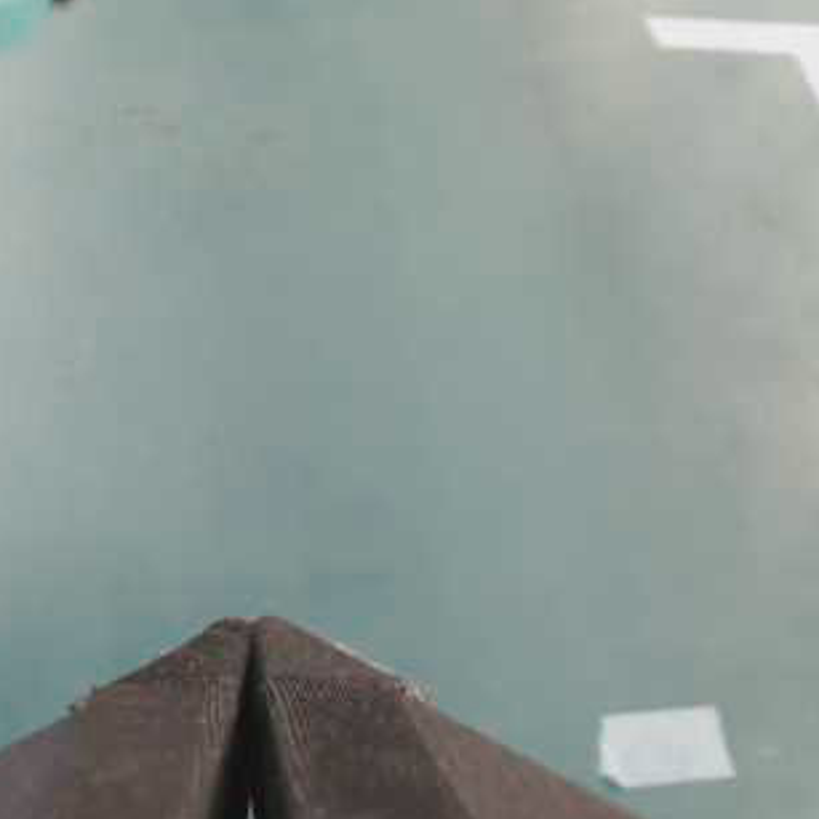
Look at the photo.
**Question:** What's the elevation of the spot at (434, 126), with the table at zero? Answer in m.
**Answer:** Approx. 0.000 m

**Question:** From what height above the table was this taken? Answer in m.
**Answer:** Approx. 0.256 m

